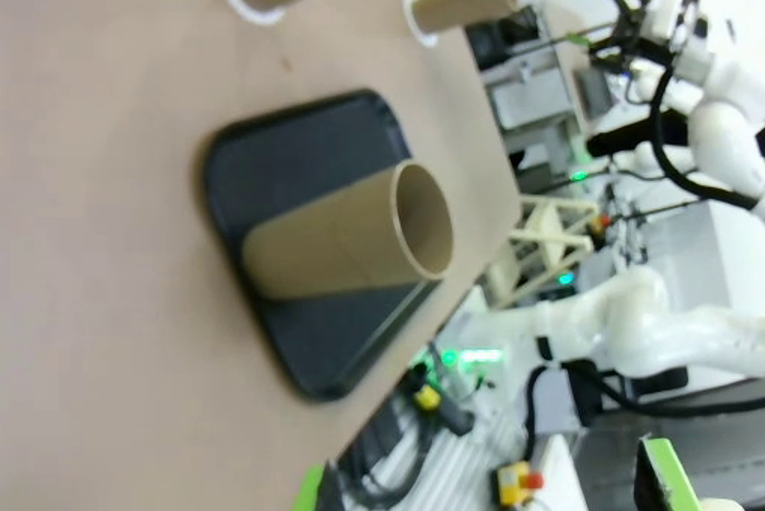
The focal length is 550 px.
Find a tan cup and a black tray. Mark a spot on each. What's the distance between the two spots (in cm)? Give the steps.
Tan cup: pixel (375, 234), depth: about 35.5 cm
Black tray: pixel (274, 162), depth: about 48.1 cm
Difference in the image plane: about 13.3 cm
Depth difference = 48.1 - 35.5 = 12.6 cm
Straight-line distance = sqrt(difference in the image plane^2 + depth difference^2) = sqrt(13.3^2 + 12.6^2) = 18.3 cm
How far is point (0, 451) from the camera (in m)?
0.224
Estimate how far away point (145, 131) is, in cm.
36.2
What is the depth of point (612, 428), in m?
4.021
